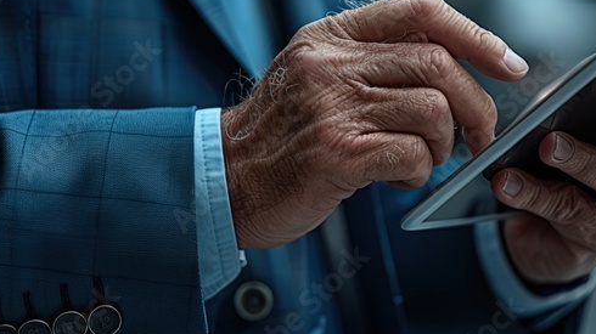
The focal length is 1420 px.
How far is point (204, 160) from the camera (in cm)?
66.2
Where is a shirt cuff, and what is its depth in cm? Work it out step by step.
Position in the image: (214, 210)
Opposite edges: (207, 111), (219, 290)
Apparent span = sqrt((219 - 207)^2 + (290 - 111)^2) = 179 px
Actual span: about 8.5 cm
Distance from the camera = focal length * actual span / apparent span = 1420 * 8.5 / 179 = 67.4 cm
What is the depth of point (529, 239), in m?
0.843
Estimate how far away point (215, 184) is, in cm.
66.0
